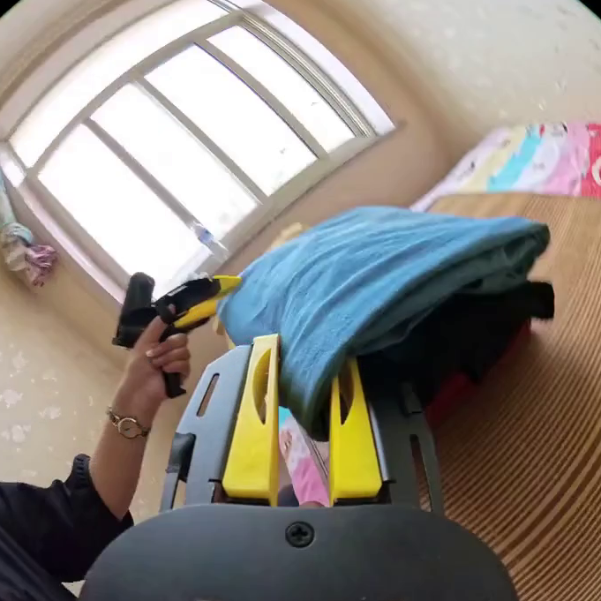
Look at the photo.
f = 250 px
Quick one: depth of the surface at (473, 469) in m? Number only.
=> 0.21
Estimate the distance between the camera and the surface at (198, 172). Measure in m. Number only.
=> 1.28
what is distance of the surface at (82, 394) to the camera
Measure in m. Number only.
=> 0.87
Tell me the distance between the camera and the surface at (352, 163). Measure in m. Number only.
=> 1.25
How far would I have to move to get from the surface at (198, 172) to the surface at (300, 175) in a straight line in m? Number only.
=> 0.59
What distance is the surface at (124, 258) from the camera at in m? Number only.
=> 1.24
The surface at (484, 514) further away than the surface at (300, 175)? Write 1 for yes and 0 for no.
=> 0
